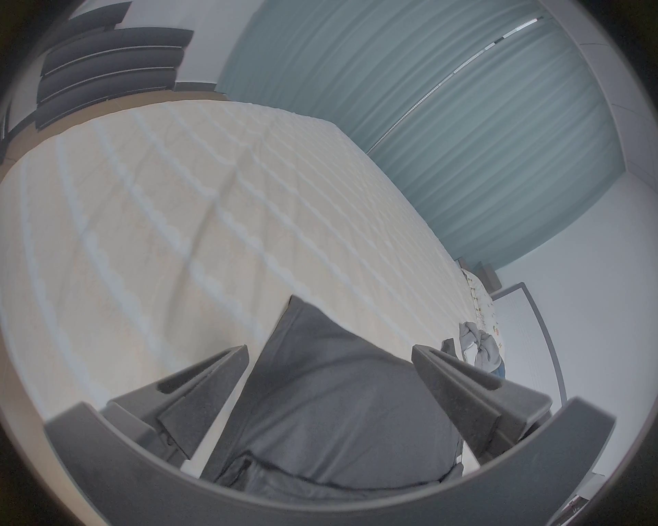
I'm wondering how far pixel (387,215) is from pixel (442,374).
(1) 60.0 cm
(2) 121.2 cm
(3) 244.7 cm
(1) 60.0 cm
If I'm looking through this camera, how far away is pixel (311,150)?
(1) 10.2 cm
(2) 49.3 cm
(3) 22.4 cm
(2) 49.3 cm
What's the spatial distance between pixel (376,296) and pixel (423,312)?
(1) 31.1 cm
(2) 20.3 cm
(3) 13.2 cm
(2) 20.3 cm
From where the camera is, is pixel (442,374) the more distant one compared to pixel (376,296)?
(1) No
(2) Yes
(1) No
depth of pixel (387,215) relative to pixel (417,321), how much more
(1) 45.6 cm
(2) 21.1 cm
(2) 21.1 cm
depth from camera for pixel (343,205)
(1) 30.1 cm
(2) 21.3 cm
(3) 42.6 cm
(4) 60.3 cm
(3) 42.6 cm
